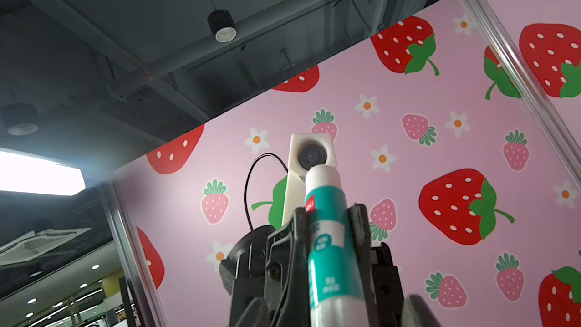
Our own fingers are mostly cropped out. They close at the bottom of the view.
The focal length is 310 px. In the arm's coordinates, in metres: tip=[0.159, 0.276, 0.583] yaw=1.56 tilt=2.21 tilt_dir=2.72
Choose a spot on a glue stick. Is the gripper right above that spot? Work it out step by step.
Glue stick: pixel (338, 307)
Going straight down, the gripper lands at: (338, 320)
Offset right in the image ≈ 0.001 m
Offset up in the image ≈ 0.003 m
Image right, in the arm's axes = (cos(yaw), sin(yaw)) = (cos(1.56), sin(1.56)) = (0.011, 1.000)
Image up, in the arm's axes = (-sin(yaw), cos(yaw)) = (-1.000, 0.011)
Move = offset right · image right + offset up · image up = 0.001 · (0.011, 1.000) + 0.003 · (-1.000, 0.011) = (-0.003, 0.001) m
Target = tip + move = (0.159, 0.276) + (-0.003, 0.001) = (0.156, 0.277) m
Distance to move = √((-0.003)² + 0.001²) = 0.003 m
Lined up (within 0.02 m)? 0.003 < 0.02, so yes
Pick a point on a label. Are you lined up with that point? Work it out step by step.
Label: pixel (335, 277)
Going straight down, the gripper lands at: (338, 320)
Offset right in the image ≈ 0.004 m
Offset up in the image ≈ 0.010 m
Image right, in the arm's axes = (cos(yaw), sin(yaw)) = (cos(1.56), sin(1.56)) = (0.011, 1.000)
Image up, in the arm's axes = (-sin(yaw), cos(yaw)) = (-1.000, 0.011)
Move = offset right · image right + offset up · image up = 0.004 · (0.011, 1.000) + 0.010 · (-1.000, 0.011) = (-0.010, 0.004) m
Target = tip + move = (0.159, 0.276) + (-0.010, 0.004) = (0.149, 0.280) m
Distance to move = √((-0.010)² + 0.004²) = 0.011 m
Lined up (within 0.02 m)? 0.011 < 0.02, so yes
